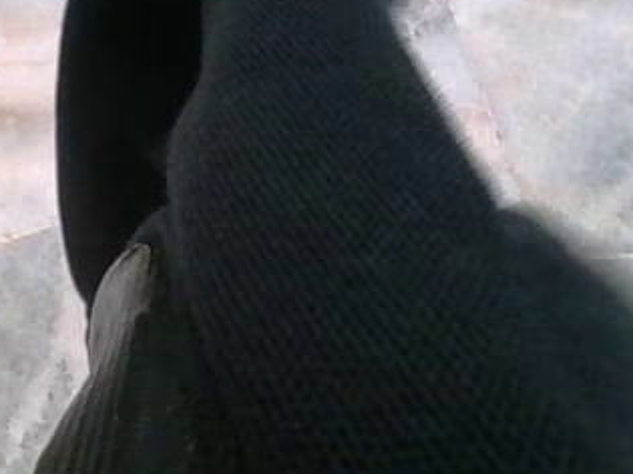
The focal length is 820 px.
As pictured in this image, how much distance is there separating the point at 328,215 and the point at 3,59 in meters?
0.847

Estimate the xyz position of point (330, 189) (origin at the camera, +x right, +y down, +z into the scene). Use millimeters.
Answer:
(1, -3, 60)

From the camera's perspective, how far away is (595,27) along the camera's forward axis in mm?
903

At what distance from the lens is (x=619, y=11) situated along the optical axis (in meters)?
0.913

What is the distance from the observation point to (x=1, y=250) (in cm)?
75.8

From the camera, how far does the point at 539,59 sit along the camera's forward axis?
0.884 meters

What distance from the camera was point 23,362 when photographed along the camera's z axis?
729 mm

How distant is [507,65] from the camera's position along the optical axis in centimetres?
87.7

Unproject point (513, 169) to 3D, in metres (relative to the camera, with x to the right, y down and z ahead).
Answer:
(0.193, -0.067, 0.842)

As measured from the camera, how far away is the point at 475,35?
2.900ft

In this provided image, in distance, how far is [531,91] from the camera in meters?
0.871

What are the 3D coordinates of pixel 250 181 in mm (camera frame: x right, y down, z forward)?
(-5, -4, 62)

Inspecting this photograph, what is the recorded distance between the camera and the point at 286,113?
65mm
